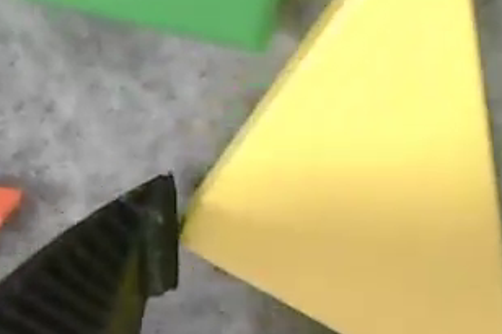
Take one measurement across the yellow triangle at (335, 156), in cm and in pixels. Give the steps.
Real size: about 4.1 cm
Endpoints: (207, 172), (490, 137)
Size in the image = sqrt((490 - 207)^2 + (172 - 137)^2) = 285 px
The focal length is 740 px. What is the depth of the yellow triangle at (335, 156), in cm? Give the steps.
Depth = focal length * real size / size in the image = 740 * 4.1 / 285 = 10.6 cm
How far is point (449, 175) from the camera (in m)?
0.104
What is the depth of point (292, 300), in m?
0.119
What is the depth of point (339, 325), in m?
0.120
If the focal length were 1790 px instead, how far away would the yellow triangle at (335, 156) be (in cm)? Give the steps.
Depth = focal length * real size / size in the image = 1790 * 4.1 / 285 = 25.8 cm
